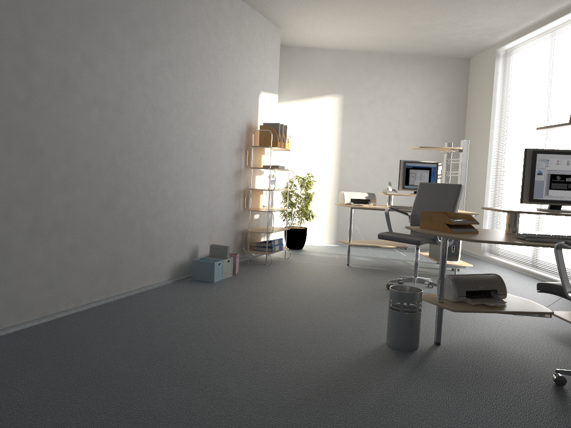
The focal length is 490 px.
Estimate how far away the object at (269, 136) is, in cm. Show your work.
Edges: (273, 123), (273, 146)
Physical size ≈ 28.3 cm
Size in the image = 146 − 123 = 23 px
Distance from the camera = focal length × physical size / size in the image = 490 × 28.3 / 23 = 602.9 cm
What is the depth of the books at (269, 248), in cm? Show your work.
Edges: (254, 247), (283, 248)
Physical size ≈ 35.0 cm
Size in the image = √((283 − 254)² + (248 − 247)²) = 29 px
Distance from the camera = focal length × physical size / size in the image = 490 × 35.0 / 29 = 591.4 cm
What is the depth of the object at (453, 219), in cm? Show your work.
Edges: (420, 216), (475, 219)
Physical size ≈ 36.9 cm
Size in the image = √((475 − 420)² + (219 − 216)²) = 55 px
Distance from the camera = focal length × physical size / size in the image = 490 × 36.9 / 55 = 328.7 cm
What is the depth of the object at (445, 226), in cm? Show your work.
Edges: (419, 225), (477, 229)
Physical size ≈ 38.7 cm
Size in the image = √((477 − 419)² + (229 − 225)²) = 58 px
Distance from the camera = focal length × physical size / size in the image = 490 × 38.7 / 58 = 326.9 cm
